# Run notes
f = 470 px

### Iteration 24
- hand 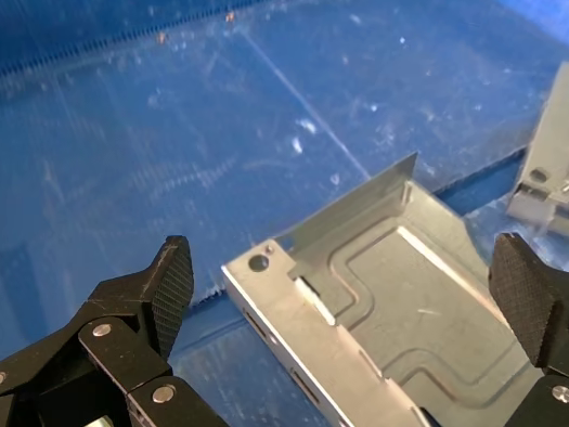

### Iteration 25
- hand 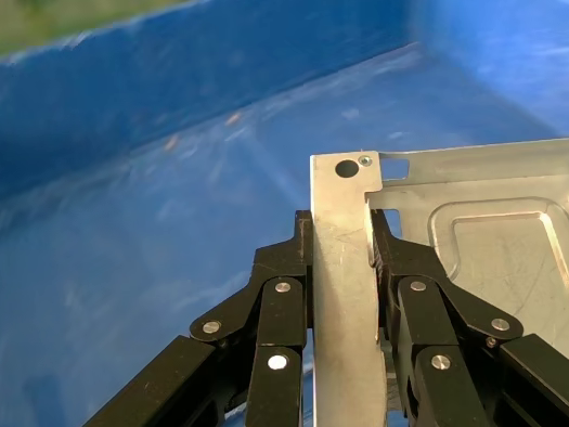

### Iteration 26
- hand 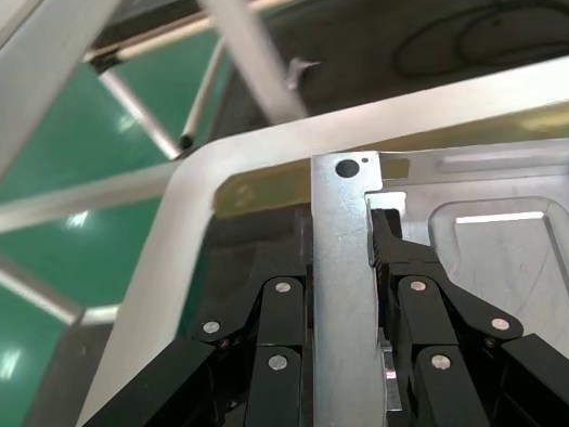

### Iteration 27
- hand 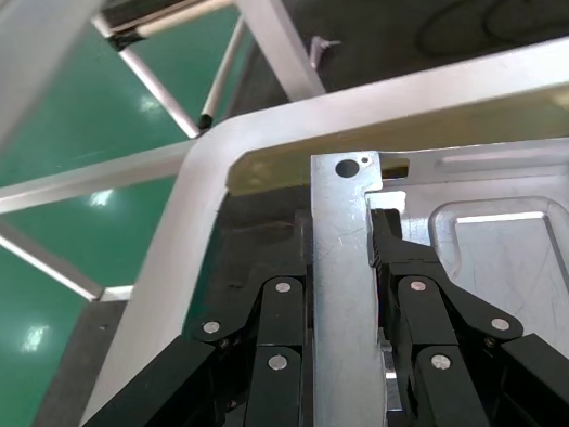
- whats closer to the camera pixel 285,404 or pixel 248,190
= pixel 285,404
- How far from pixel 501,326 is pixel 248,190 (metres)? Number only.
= 0.257
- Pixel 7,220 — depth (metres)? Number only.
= 0.917
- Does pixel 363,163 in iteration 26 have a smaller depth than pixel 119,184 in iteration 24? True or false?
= true
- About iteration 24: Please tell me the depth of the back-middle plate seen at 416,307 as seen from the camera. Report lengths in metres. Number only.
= 0.190
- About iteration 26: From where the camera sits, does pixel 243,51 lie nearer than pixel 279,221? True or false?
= false
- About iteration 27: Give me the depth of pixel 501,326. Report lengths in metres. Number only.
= 0.103
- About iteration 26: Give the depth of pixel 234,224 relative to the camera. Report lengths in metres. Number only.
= 0.361
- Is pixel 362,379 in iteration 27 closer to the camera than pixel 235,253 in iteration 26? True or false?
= true
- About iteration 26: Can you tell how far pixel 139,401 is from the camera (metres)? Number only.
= 0.088
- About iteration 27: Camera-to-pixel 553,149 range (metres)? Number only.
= 0.191
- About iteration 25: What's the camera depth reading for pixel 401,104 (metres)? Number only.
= 0.359
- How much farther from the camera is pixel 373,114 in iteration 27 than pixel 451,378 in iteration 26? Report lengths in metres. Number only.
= 0.305
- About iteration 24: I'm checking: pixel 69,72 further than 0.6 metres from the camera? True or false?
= false
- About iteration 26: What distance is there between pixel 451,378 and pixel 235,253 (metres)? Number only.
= 0.261
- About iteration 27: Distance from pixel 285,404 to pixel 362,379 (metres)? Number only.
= 0.050
